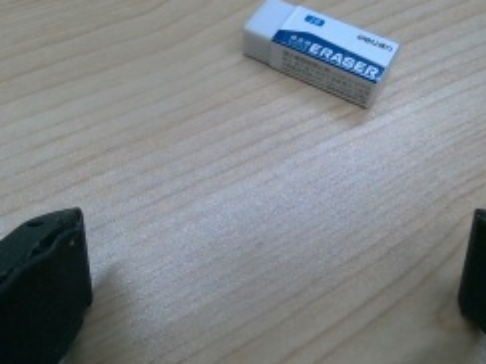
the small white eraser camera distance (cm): 12.1
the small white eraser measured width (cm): 1.9
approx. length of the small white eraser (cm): 4.2
